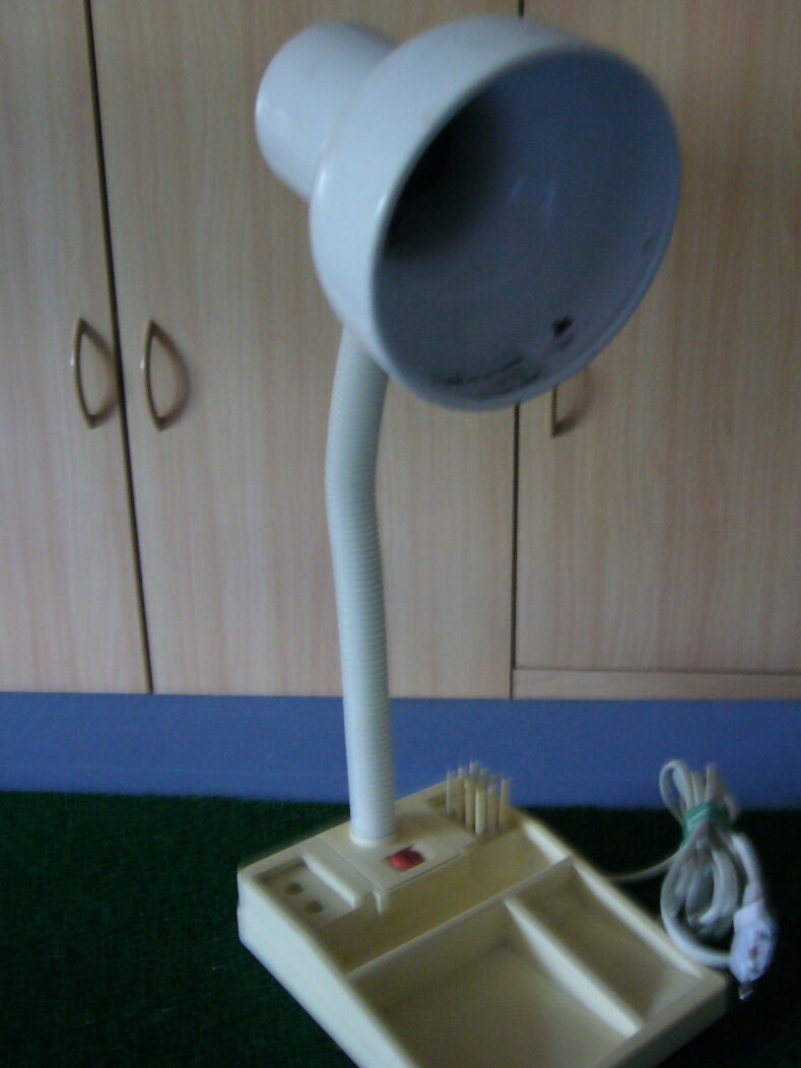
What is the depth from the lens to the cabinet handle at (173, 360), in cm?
103.2
